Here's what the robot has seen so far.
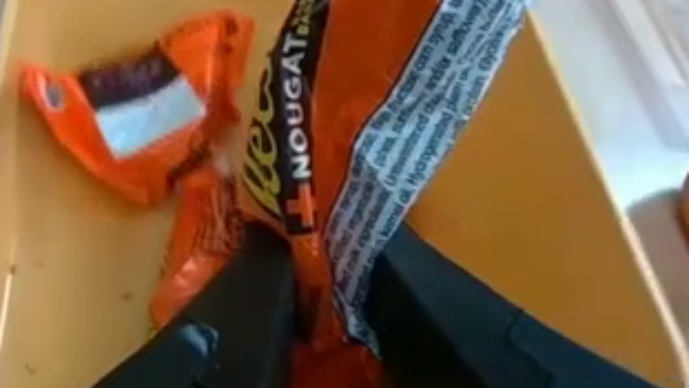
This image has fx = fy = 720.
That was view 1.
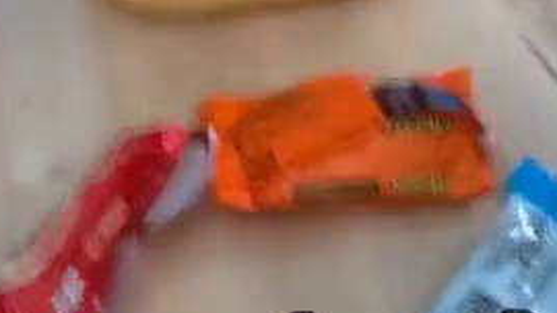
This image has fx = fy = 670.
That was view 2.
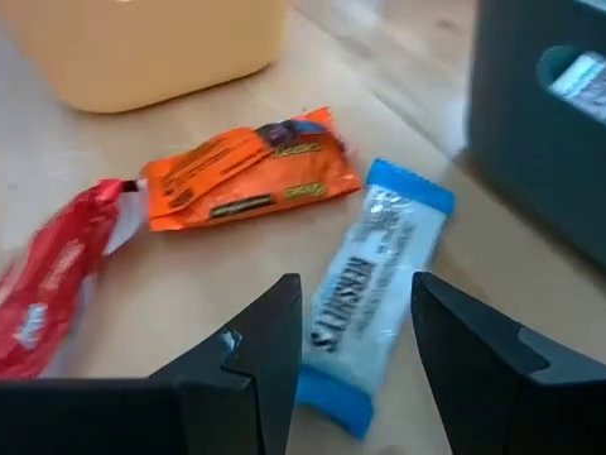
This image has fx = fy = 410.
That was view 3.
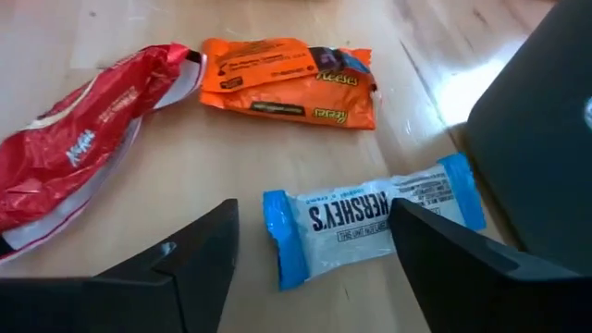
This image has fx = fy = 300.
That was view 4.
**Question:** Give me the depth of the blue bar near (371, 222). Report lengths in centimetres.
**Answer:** Approx. 10.4 centimetres

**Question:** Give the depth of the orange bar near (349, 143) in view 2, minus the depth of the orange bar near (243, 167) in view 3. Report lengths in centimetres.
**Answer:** 2.9 centimetres

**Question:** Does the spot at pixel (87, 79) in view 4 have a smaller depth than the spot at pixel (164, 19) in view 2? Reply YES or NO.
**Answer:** YES

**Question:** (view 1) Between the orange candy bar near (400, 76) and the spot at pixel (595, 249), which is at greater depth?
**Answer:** The spot at pixel (595, 249)

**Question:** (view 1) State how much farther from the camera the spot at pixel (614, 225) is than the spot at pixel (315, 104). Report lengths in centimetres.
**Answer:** Approx. 8.0 centimetres

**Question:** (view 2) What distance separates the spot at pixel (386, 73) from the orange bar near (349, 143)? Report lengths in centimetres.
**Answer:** Approx. 5.6 centimetres

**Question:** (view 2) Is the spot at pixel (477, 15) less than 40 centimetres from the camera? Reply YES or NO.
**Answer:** YES

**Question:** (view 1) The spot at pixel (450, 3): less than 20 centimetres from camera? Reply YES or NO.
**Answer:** YES

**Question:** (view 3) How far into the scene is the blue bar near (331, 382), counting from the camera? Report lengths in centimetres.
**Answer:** Approx. 10.7 centimetres

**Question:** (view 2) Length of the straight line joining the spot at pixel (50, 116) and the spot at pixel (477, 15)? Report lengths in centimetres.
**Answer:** Approx. 15.0 centimetres

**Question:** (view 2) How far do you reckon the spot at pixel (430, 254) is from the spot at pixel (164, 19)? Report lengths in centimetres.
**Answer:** Approx. 12.6 centimetres

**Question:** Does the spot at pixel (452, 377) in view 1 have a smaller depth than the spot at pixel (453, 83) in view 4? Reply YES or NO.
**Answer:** YES

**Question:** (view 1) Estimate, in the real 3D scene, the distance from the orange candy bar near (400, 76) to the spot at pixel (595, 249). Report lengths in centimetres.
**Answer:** Approx. 10.2 centimetres

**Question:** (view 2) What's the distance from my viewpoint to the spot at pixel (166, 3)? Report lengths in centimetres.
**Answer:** Approx. 23.2 centimetres

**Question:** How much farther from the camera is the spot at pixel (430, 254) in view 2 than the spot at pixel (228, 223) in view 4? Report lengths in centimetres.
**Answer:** 8.9 centimetres

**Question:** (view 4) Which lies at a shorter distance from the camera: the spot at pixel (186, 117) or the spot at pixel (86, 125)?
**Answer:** The spot at pixel (86, 125)

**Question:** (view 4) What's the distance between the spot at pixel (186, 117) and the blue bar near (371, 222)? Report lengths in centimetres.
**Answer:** Approx. 8.5 centimetres

